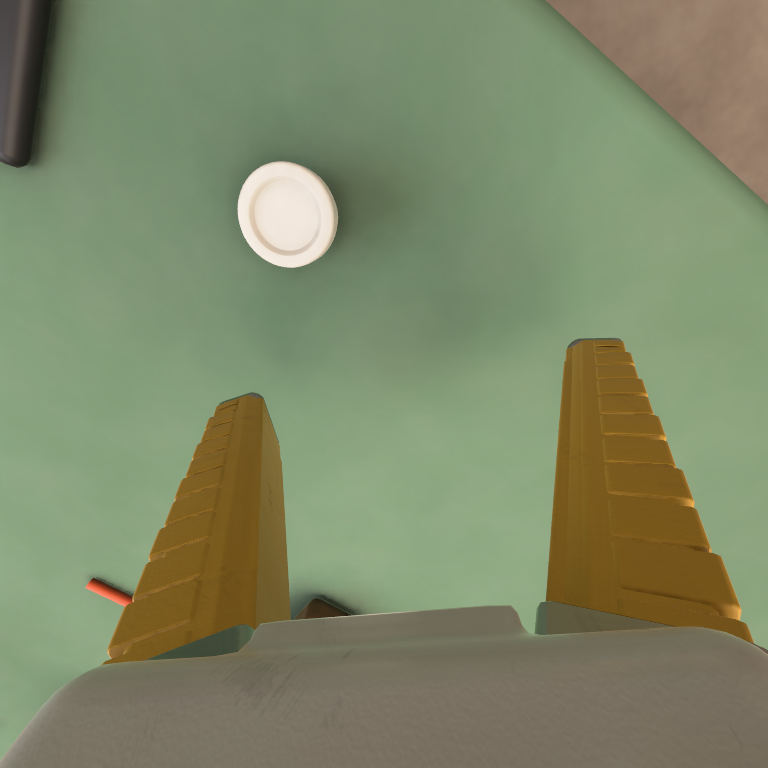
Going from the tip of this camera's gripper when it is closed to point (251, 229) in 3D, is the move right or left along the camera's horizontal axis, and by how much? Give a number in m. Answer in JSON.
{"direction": "left", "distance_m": 0.067}

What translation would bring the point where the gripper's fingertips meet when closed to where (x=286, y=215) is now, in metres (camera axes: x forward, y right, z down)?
(-0.003, -0.052, -0.075)

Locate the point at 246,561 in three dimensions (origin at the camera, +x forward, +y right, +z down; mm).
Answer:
(81, -28, 36)

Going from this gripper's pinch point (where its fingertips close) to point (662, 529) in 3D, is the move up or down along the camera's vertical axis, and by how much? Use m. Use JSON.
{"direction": "down", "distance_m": 0.018}

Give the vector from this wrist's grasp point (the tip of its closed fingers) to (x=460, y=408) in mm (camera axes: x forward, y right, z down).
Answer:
(64, 33, 9)

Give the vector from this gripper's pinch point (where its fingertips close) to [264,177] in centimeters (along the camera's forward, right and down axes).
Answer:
(-1.0, -5.9, -8.7)

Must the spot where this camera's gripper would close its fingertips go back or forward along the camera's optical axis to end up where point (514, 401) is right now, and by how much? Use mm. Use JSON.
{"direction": "forward", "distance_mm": 59}

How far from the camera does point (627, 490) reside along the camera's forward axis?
74 mm

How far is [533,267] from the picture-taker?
198 millimetres

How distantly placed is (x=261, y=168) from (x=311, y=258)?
0.038 m

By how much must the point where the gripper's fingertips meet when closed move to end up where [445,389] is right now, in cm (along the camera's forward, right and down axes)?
(6.0, 2.3, -0.3)

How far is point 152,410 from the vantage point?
9.75 inches

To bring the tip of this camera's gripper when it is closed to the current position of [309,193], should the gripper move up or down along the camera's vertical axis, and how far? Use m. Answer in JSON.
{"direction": "up", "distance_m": 0.082}

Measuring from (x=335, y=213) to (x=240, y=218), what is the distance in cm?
3.9

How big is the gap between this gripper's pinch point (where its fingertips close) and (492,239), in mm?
90

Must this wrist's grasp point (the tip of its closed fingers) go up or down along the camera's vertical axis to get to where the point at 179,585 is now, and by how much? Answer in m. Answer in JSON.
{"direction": "down", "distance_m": 0.032}

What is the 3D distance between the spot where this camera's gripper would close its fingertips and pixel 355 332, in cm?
6.6

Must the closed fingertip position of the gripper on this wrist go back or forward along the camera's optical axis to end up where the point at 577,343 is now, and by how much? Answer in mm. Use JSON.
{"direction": "back", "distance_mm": 20}

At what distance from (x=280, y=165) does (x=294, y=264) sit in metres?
0.037

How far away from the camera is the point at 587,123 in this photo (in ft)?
0.566
